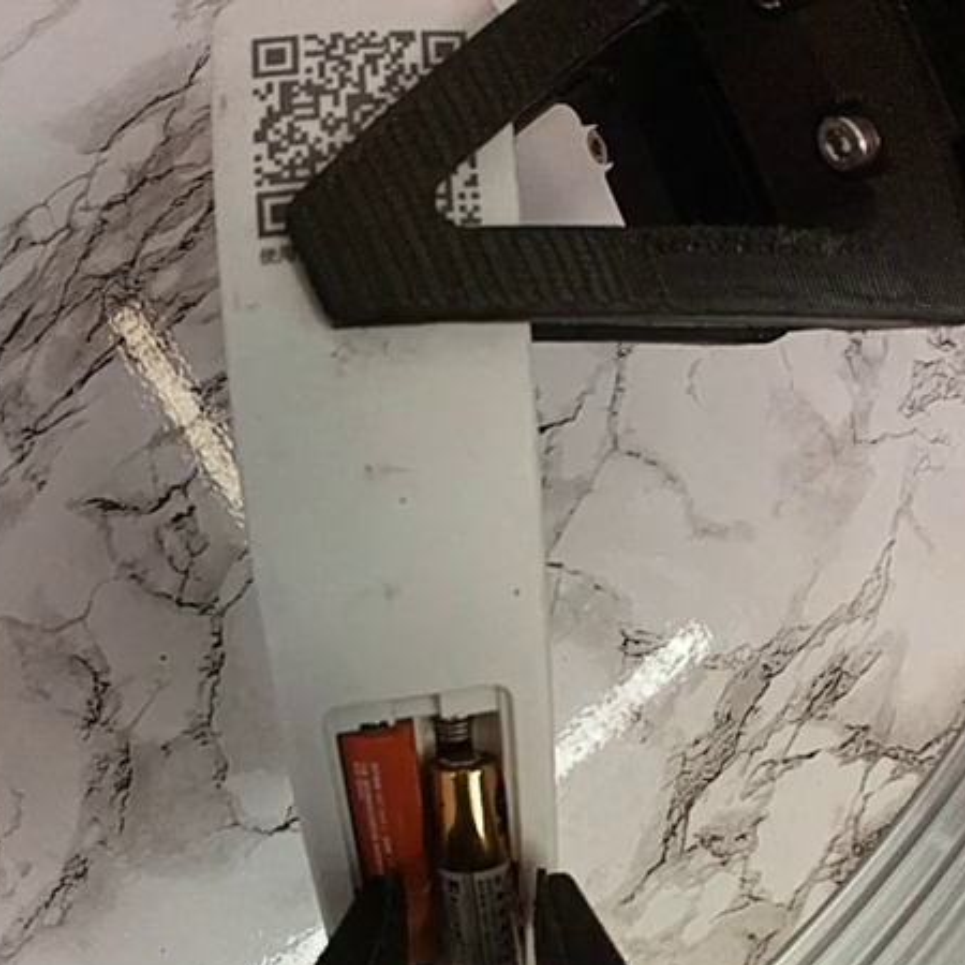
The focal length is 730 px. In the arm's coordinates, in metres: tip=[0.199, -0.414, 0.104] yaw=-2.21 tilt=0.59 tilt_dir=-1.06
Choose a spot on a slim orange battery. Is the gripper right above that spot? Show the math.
Slim orange battery: pixel (380, 762)
Spot straight below the gripper: (470, 906)
Error right in the image ≈ -0.012 m
Error up in the image ≈ 0.023 m
Image right, in the arm's axes = (cos(yaw), sin(yaw)) = (cos(-2.21), sin(-2.21)) = (-0.597, -0.803)
Image up, in the arm's axes = (-sin(yaw), cos(yaw)) = (0.803, -0.597)
Move = error right · image right + error up · image up = -0.012 · (-0.597, -0.803) + 0.023 · (0.803, -0.597) = (0.026, -0.004) m
Target = tip + move = (0.199, -0.414) + (0.026, -0.004) = (0.225, -0.418) m
Length of the move = √(0.026² + (-0.004)²) = 0.026 m
Lined up (within 0.02 m)? 0.026 ≥ 0.02, so no
